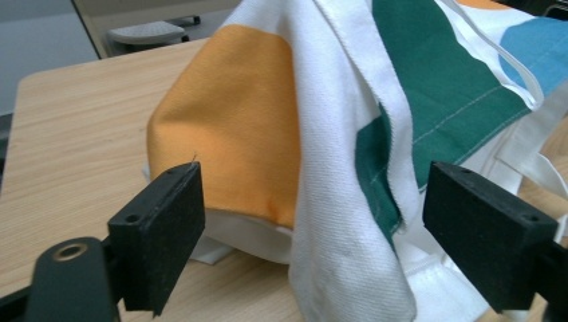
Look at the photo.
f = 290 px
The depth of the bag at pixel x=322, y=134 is 10.1 cm.
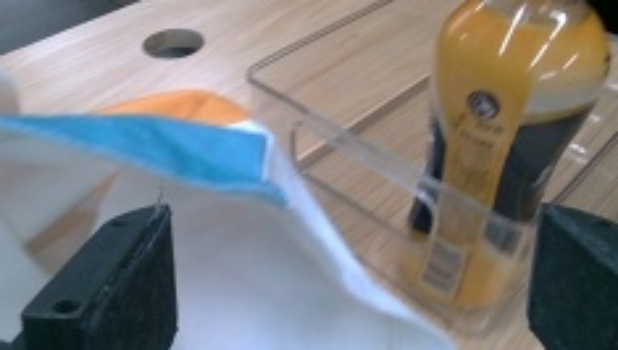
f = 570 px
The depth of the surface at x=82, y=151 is 16.6 cm.
